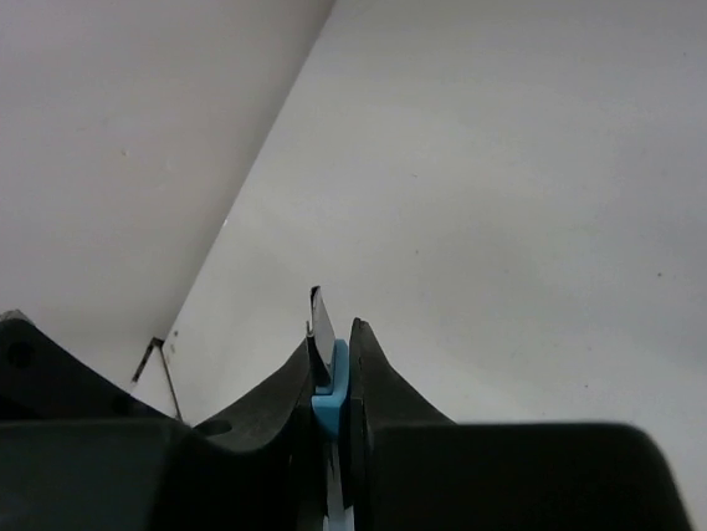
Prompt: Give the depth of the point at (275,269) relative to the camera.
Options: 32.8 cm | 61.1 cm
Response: 61.1 cm

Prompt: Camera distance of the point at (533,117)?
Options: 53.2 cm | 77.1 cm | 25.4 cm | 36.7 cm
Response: 36.7 cm

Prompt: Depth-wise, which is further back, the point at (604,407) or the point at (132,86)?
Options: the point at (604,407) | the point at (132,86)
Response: the point at (132,86)

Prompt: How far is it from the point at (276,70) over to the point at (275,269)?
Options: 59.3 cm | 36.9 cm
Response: 36.9 cm

